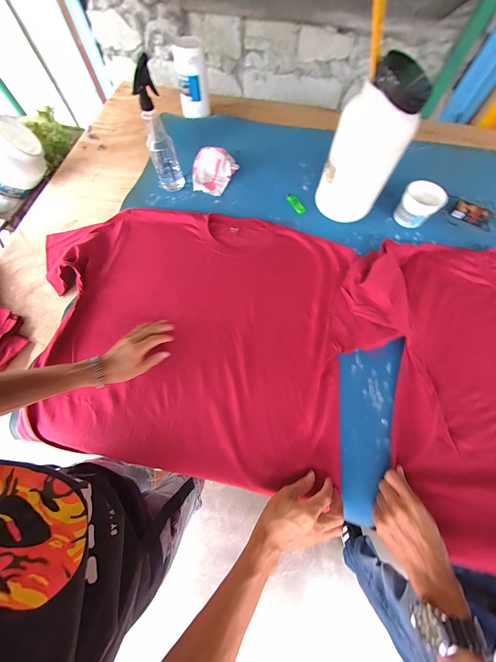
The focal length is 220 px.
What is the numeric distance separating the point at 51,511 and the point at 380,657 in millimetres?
1282

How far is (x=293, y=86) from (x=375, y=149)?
730mm

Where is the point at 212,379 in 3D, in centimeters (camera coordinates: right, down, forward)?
(-7.3, 9.8, 45.8)

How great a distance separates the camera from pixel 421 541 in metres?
0.321

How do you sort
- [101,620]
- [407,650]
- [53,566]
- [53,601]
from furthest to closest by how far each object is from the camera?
[407,650] → [101,620] → [53,566] → [53,601]

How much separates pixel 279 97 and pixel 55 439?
4.553 ft

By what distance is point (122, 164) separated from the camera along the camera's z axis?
0.727 metres

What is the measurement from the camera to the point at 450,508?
0.382m

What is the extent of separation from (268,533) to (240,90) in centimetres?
148.6

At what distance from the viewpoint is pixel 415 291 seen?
521 mm

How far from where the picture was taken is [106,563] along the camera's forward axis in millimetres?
279

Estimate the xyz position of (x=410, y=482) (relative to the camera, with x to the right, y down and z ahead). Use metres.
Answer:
(0.291, 0.271, 0.402)

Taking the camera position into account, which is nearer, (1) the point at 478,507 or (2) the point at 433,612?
(2) the point at 433,612

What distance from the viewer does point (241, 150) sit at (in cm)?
75.3

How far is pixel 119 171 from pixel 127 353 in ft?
2.142

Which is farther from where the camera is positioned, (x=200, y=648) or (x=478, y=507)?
(x=478, y=507)

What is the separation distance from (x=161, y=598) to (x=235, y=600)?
1.033 metres

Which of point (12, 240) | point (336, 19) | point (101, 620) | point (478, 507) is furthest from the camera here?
point (336, 19)

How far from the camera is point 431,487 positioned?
0.393m

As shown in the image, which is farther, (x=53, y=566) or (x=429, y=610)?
(x=429, y=610)

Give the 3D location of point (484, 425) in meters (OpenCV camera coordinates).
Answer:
(0.459, 0.183, 0.435)

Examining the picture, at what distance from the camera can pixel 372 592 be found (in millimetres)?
684

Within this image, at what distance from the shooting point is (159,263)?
0.584 metres
